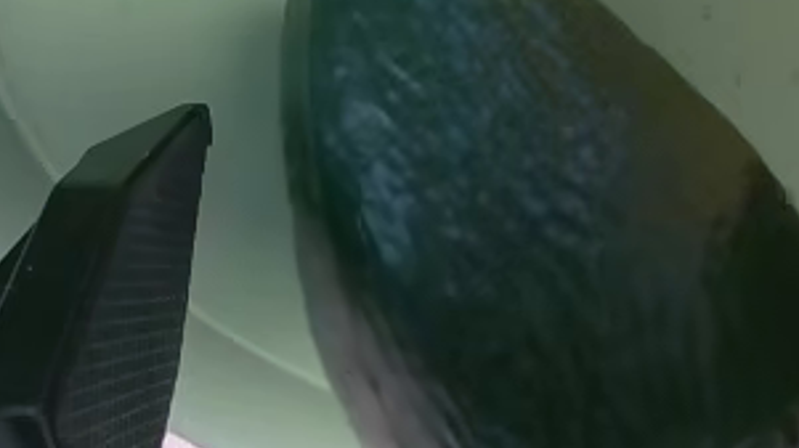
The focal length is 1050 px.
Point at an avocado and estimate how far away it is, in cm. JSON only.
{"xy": [553, 239], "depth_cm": 10.3}
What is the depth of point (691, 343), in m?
0.101
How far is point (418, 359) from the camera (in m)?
0.103
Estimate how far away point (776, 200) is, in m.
0.114
